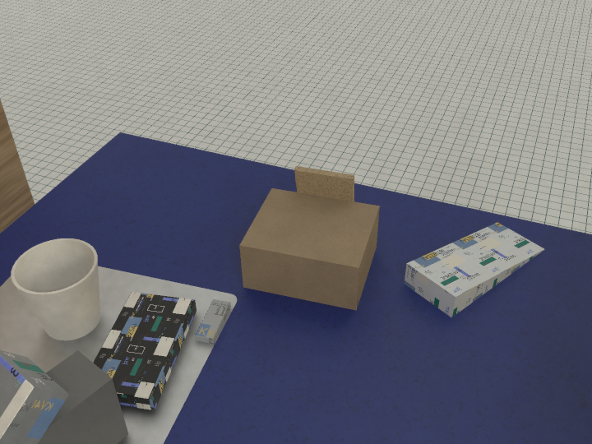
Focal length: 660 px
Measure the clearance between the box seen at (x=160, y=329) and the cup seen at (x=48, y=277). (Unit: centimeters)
approx. 2.3 cm

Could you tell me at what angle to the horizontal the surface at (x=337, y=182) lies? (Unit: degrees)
approx. 78 degrees

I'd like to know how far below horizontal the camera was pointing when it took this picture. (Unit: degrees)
approx. 38 degrees

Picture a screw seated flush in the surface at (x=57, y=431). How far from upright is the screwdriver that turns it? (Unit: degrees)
approx. 90 degrees

